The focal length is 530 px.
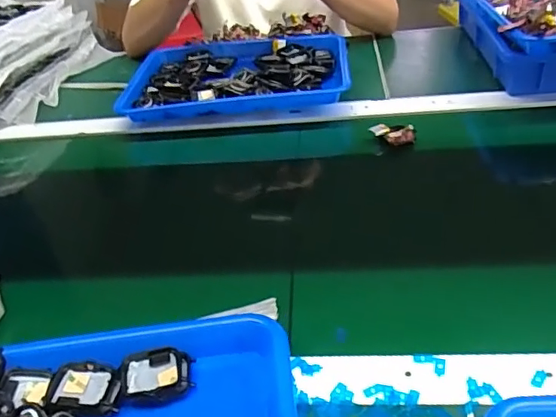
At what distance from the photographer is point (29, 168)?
88.7cm

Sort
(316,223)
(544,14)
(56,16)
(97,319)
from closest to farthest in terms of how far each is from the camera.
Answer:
(97,319)
(544,14)
(56,16)
(316,223)

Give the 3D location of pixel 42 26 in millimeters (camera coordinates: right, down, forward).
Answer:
(-392, -303, 888)

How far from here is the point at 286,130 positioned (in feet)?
2.54

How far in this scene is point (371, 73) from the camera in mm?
913

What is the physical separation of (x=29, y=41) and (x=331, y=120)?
1.667 feet

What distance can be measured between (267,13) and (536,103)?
537 mm

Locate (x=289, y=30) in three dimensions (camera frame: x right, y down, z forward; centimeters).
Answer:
(2.0, -29.9, 89.3)

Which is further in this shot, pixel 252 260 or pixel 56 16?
pixel 252 260

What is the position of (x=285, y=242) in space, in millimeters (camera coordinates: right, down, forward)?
(17, 74, 1153)

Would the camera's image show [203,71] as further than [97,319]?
Yes

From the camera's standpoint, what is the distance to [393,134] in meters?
0.65

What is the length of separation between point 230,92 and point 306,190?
43.4 centimetres

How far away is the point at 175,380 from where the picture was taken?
1.280 feet

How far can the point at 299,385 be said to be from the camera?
15.45 inches

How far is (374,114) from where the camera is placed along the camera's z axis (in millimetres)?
730

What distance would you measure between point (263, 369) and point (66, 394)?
144 millimetres

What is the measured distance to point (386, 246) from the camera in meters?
1.11

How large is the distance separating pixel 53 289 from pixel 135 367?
18.0cm

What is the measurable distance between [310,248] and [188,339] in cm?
73.8

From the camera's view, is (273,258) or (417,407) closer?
(417,407)

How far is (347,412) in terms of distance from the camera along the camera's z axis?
1.224 ft

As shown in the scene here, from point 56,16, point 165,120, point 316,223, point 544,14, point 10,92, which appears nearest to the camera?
point 544,14
